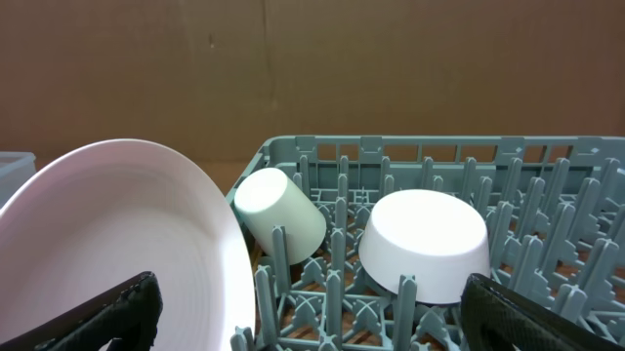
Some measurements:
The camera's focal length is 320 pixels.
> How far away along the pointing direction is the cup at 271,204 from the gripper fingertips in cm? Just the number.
17.8
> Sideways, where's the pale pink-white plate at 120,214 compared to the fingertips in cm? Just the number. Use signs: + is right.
-11.3
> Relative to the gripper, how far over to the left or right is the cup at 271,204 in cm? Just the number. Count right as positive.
-3.5
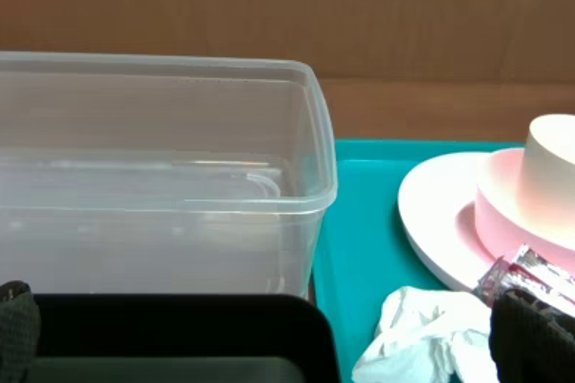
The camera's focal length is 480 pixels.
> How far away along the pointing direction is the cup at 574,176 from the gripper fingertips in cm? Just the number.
17.3
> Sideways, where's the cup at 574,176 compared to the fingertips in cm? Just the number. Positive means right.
+18.3
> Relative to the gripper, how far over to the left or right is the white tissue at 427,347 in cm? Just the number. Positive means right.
+7.7
